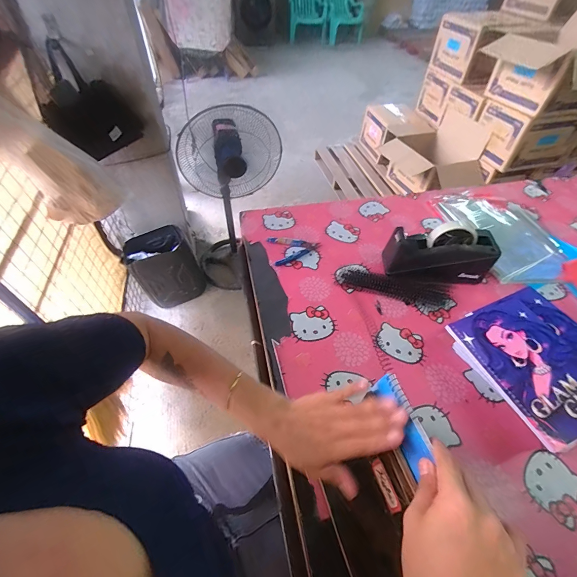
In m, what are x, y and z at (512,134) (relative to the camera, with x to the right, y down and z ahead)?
(1.356, -0.930, 1.862)

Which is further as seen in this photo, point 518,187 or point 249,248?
point 518,187

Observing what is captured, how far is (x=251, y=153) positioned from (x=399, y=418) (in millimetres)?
1263

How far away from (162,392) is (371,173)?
7.281 ft

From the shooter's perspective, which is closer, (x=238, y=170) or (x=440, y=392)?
(x=440, y=392)

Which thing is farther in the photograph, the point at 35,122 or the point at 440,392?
the point at 35,122

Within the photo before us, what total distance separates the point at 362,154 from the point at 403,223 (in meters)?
2.156

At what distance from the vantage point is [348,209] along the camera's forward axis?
0.821 m

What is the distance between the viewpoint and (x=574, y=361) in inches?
18.10

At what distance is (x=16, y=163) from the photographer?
81.9 centimetres

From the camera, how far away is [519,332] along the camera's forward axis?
0.486 metres

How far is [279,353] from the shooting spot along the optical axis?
53.8 cm

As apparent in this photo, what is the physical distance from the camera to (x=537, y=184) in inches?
37.14

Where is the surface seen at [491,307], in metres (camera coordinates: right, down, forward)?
(0.343, 0.031, 0.521)

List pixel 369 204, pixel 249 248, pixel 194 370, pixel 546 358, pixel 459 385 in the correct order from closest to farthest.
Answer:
1. pixel 194 370
2. pixel 546 358
3. pixel 459 385
4. pixel 249 248
5. pixel 369 204

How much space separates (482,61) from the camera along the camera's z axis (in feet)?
6.498

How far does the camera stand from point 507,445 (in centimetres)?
45.5

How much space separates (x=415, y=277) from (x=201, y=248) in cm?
165.5

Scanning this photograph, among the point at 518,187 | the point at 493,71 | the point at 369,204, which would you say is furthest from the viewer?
the point at 493,71

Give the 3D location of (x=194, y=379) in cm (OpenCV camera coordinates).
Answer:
(-12.4, 12.0, 40.7)

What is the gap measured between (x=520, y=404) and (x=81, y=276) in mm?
1255

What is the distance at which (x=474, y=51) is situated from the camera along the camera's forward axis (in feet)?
6.868

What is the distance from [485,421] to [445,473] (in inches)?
10.56
